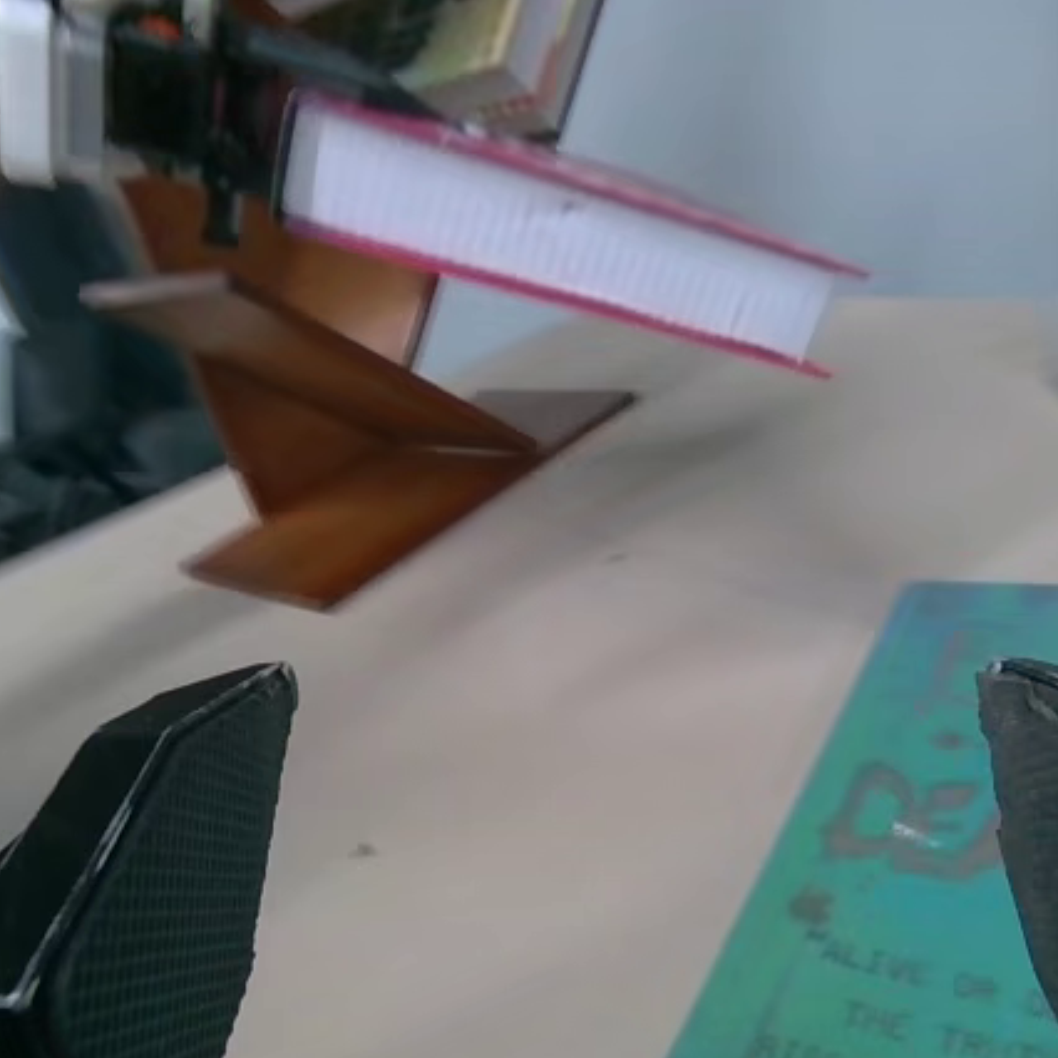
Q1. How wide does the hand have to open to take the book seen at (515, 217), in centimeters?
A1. 4.2 cm.

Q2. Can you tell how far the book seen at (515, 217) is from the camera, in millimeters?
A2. 299 mm.

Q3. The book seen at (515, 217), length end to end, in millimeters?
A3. 177 mm.

